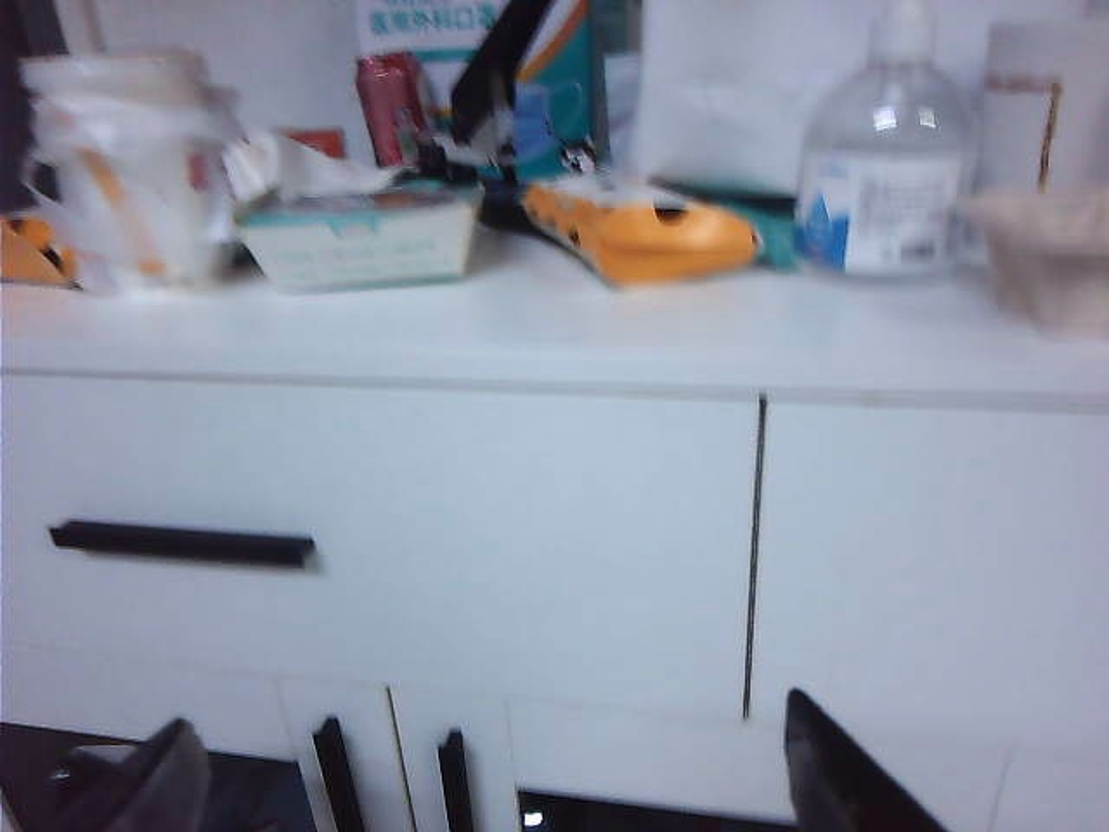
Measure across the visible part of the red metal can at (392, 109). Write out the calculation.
True size ≈ 5.4 cm
Endpoints: (364, 112), (423, 106)
Apparent size = √((423 − 364)² + (112 − 106)²) = 59 px
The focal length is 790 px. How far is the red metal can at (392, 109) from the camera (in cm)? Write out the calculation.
Depth = focal length × true size ÷ apparent size = 790 × 5.4 ÷ 59 = 72.3 cm
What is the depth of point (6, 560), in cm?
45.3
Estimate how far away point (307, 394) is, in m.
0.369
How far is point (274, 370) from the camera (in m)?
0.367
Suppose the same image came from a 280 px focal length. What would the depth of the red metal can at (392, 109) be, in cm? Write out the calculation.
Depth = focal length × true size ÷ apparent size = 280 × 5.4 ÷ 59 = 25.6 cm
